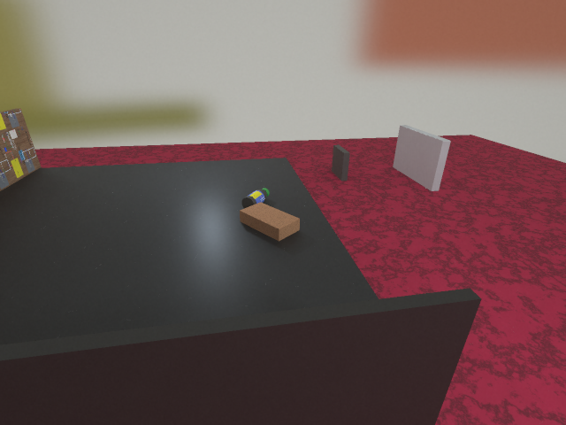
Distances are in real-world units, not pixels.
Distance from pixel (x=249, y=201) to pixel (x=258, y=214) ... 103 mm
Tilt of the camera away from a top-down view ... 64°
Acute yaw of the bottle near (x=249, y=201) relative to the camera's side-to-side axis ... 64°
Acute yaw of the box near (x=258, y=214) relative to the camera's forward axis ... 47°
